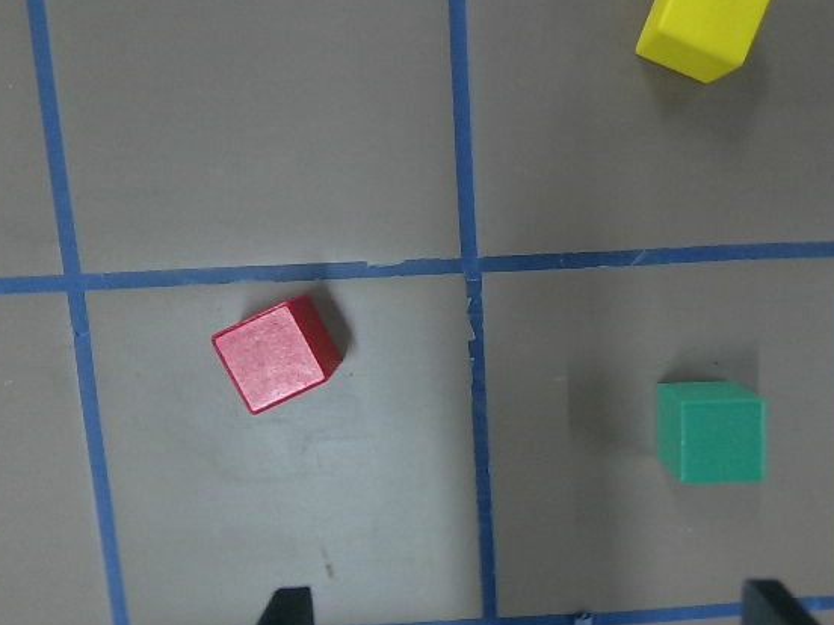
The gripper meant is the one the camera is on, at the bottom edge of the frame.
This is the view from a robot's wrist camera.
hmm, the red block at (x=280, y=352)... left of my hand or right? Left!
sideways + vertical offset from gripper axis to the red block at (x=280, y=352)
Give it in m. Move 0.111 m left and 0.032 m up.
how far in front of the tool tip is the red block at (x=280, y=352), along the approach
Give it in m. Something like 0.212 m.
